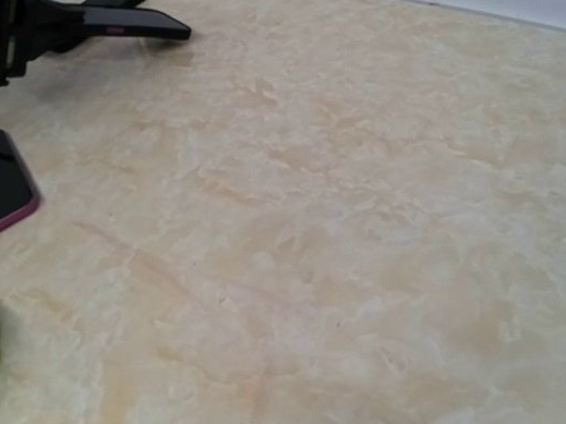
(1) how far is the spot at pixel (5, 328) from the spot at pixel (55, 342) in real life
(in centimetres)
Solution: Roughly 4.3 cm in a straight line.
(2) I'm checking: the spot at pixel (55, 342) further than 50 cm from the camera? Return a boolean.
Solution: false
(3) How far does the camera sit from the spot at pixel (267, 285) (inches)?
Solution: 13.5 in.
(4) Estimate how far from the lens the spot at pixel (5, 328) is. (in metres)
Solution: Approximately 0.345 m.
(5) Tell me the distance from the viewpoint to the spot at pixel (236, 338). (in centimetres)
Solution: Depth: 31.9 cm.
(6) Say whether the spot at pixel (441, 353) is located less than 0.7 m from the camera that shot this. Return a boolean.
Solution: true
